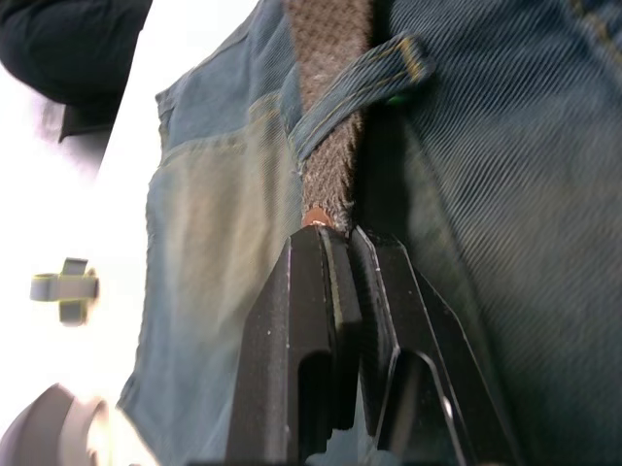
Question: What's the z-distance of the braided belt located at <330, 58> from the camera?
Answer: Roughly 11.5 centimetres from the viewpoint.

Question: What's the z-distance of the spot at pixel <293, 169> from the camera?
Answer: Roughly 13.8 centimetres from the viewpoint.

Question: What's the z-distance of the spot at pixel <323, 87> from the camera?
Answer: Roughly 11.6 centimetres from the viewpoint.

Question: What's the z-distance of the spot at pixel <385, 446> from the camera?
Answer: Roughly 6.8 centimetres from the viewpoint.

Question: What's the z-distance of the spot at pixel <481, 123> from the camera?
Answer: Roughly 9.4 centimetres from the viewpoint.

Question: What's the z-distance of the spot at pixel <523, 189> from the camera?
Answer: Roughly 8.6 centimetres from the viewpoint.

